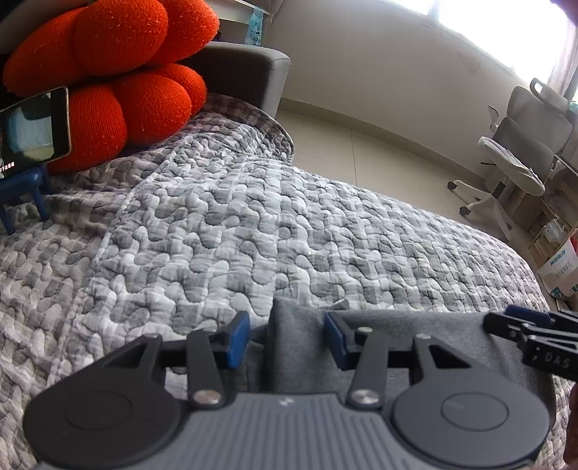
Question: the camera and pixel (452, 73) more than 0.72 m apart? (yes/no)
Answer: yes

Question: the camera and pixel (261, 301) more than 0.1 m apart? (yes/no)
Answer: yes

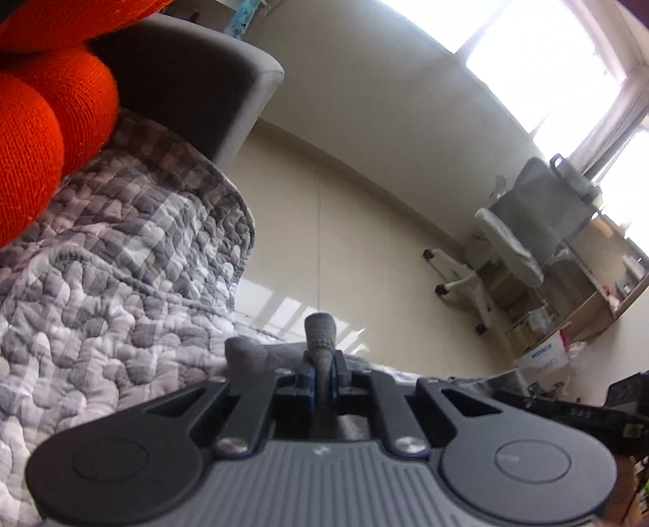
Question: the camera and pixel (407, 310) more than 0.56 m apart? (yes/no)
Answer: yes

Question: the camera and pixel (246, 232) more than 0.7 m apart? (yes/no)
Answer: no

